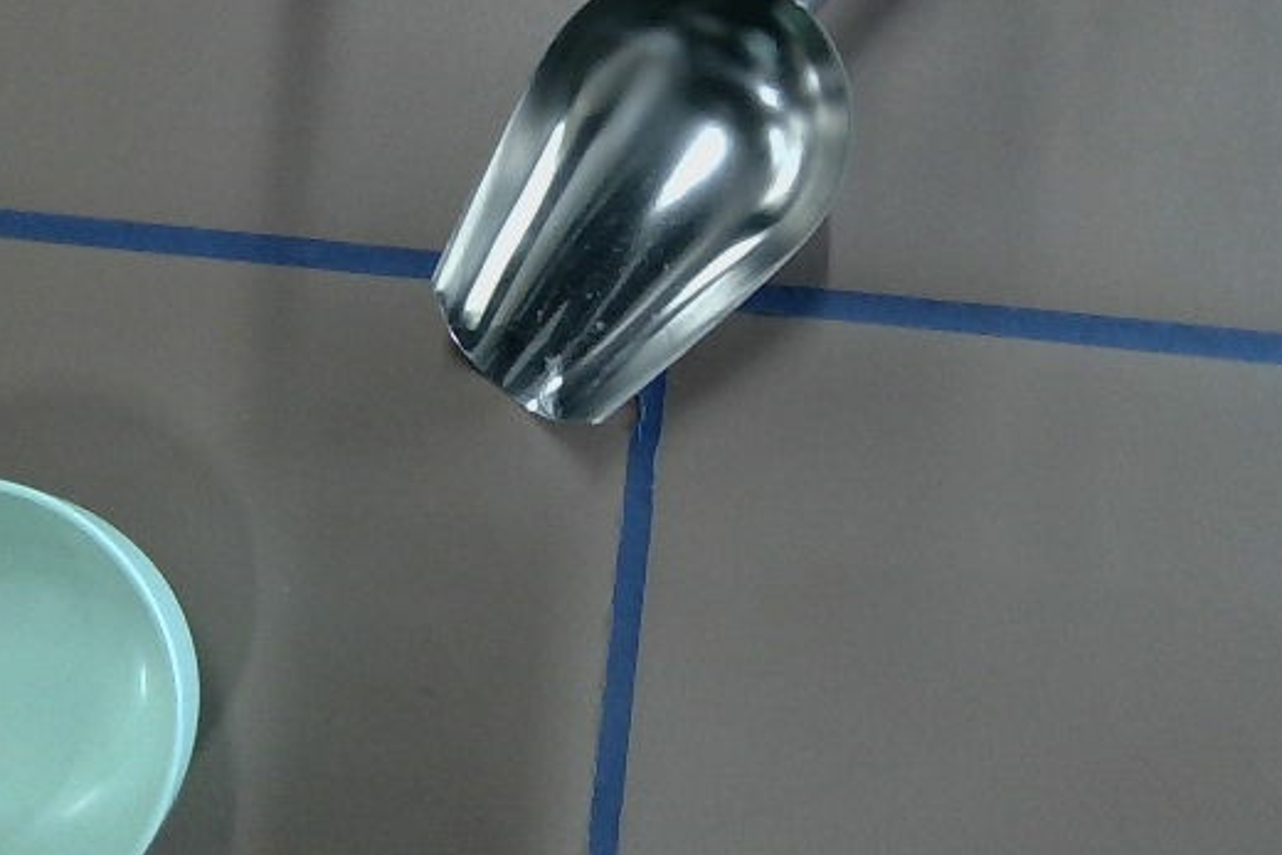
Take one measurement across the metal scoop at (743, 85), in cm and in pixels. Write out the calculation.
True span ≈ 8.8 cm
Opposite edges: (587, 4), (847, 139)
Span in pixels = √((847 − 587)² + (139 − 4)²) = 293 px
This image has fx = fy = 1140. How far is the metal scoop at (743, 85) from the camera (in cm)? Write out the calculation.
Depth = focal length × true span ÷ span in pixels = 1140 × 8.8 ÷ 293 = 34.2 cm
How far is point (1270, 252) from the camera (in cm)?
36.5
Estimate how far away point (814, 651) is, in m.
0.36
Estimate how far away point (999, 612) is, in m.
0.36
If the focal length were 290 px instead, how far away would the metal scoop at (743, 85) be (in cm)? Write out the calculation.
Depth = focal length × true span ÷ span in pixels = 290 × 8.8 ÷ 293 = 8.7 cm
